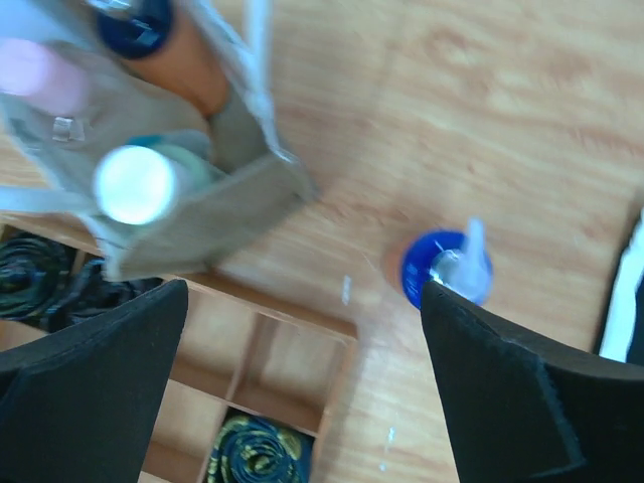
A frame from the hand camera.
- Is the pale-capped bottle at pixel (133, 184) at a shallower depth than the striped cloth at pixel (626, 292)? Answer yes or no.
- yes
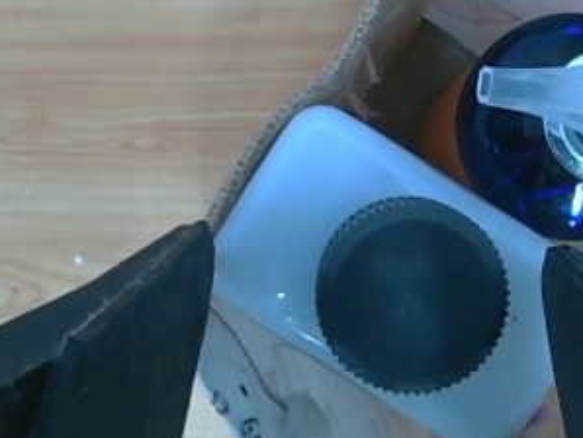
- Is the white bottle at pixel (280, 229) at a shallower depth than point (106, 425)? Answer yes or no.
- no
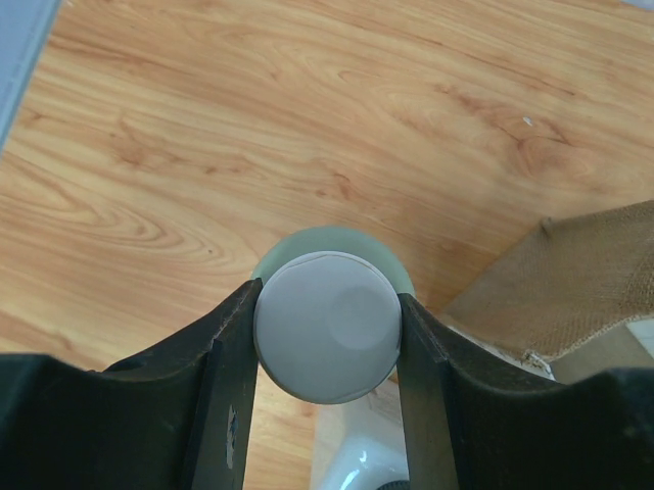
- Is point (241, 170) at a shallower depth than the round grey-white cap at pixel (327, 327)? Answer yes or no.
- no
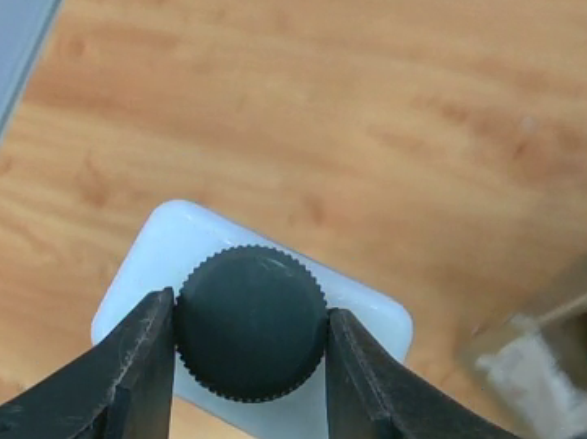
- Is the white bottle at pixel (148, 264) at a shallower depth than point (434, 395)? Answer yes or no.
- no
